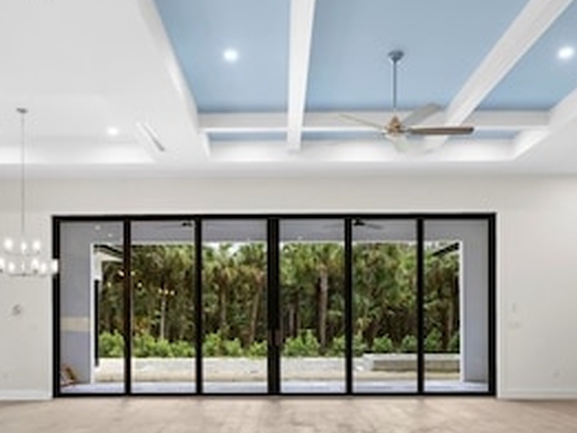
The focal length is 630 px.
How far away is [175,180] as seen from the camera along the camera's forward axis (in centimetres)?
987

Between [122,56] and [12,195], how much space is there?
5323 mm

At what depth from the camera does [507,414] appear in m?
7.77

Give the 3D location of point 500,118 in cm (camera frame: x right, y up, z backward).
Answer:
(255, 113, -803)

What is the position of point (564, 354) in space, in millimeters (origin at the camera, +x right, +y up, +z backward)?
(4183, -2128, -9549)

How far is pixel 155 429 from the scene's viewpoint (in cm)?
663

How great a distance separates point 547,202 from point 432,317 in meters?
2.43

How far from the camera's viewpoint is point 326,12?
538 cm

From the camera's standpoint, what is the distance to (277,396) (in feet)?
30.9

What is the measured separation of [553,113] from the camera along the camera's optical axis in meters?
7.95

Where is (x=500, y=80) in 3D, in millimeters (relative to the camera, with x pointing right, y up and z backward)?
(2137, 1323, -6789)

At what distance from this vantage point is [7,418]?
24.2 ft

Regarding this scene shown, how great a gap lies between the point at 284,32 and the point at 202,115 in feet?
8.20

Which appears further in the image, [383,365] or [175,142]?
[383,365]

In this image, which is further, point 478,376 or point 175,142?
point 478,376

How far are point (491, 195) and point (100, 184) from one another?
19.6ft

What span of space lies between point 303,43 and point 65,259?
6232mm

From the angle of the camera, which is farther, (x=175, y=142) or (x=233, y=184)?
(x=233, y=184)

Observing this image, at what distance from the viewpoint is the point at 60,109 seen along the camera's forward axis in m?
7.59

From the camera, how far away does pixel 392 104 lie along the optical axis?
25.4 ft

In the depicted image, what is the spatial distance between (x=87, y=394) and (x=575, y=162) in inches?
314
